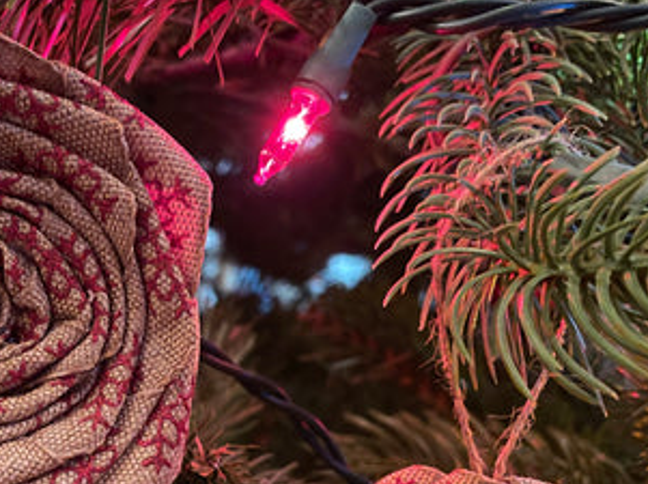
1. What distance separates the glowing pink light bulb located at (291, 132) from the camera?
approximately 28.9 centimetres
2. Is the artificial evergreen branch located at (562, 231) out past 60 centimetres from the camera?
no
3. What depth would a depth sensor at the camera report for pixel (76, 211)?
approximately 28.1 centimetres
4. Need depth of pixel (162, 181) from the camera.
approximately 28.2 centimetres
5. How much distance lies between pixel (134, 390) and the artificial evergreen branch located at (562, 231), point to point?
approximately 7.5 centimetres
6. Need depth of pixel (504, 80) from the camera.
approximately 32.3 centimetres
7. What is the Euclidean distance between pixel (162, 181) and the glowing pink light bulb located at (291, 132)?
approximately 2.5 centimetres
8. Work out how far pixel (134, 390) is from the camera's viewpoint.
approximately 28.4 centimetres
